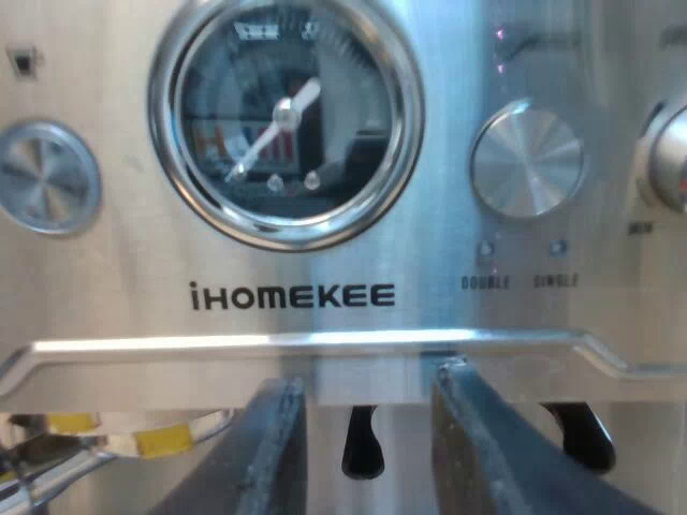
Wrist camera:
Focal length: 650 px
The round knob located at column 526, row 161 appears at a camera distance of 11.7 centimeters.
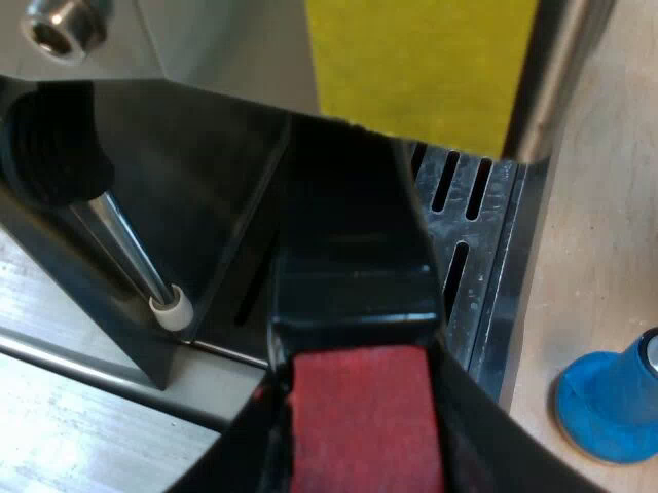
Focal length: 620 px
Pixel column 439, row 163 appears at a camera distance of 29.4 centimeters.
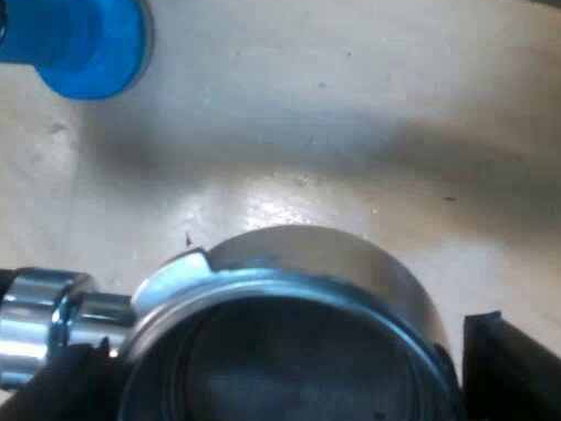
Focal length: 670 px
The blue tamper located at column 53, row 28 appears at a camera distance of 21.9 centimeters.
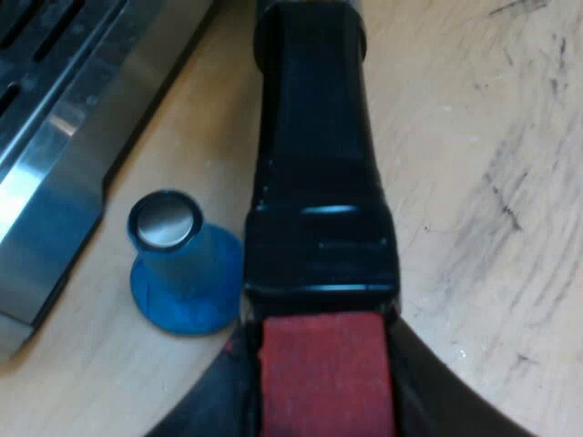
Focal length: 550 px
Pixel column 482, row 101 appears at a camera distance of 28.7 centimeters.
